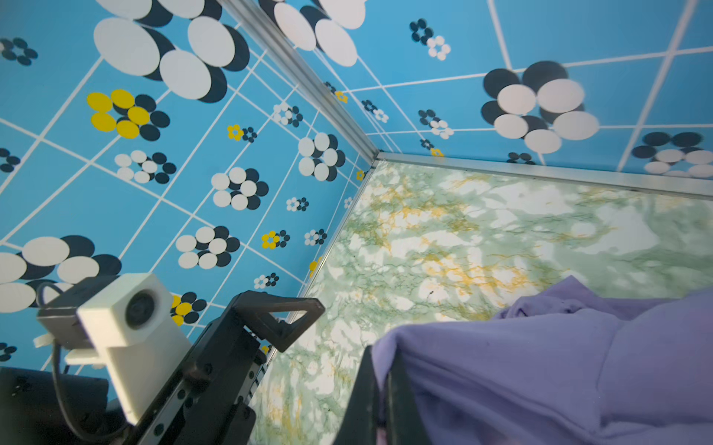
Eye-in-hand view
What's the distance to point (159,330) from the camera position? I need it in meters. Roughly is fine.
Approx. 0.17m.
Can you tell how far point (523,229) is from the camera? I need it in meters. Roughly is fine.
Approx. 0.42m.
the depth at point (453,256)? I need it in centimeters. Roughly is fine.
Approx. 47cm.
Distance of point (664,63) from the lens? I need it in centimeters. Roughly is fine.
Approx. 26cm.
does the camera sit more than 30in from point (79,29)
No.
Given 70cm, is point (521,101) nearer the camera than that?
Yes.
